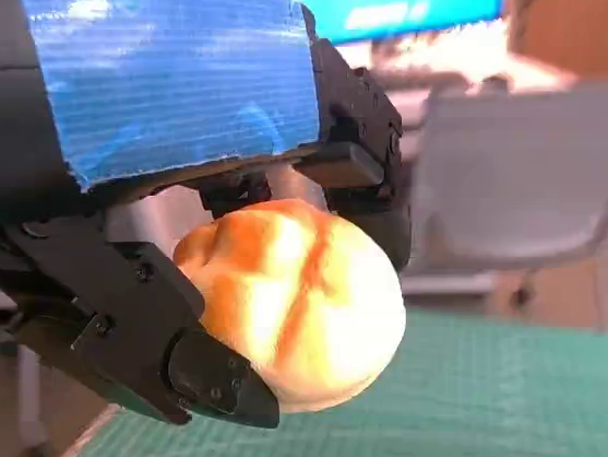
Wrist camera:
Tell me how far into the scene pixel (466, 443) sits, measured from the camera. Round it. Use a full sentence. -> Pixel (466, 443) sits 26 centimeters from the camera.
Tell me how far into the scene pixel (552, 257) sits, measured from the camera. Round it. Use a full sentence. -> Pixel (552, 257) sits 85 centimeters from the camera.
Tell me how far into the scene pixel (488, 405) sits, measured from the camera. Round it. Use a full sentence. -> Pixel (488, 405) sits 28 centimeters from the camera.
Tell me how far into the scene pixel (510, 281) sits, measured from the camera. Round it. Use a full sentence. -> Pixel (510, 281) sits 156 centimeters from the camera.
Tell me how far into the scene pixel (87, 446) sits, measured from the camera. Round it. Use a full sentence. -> Pixel (87, 446) sits 28 centimeters from the camera.
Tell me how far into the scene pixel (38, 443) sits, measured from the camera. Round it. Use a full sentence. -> Pixel (38, 443) sits 120 centimeters from the camera.
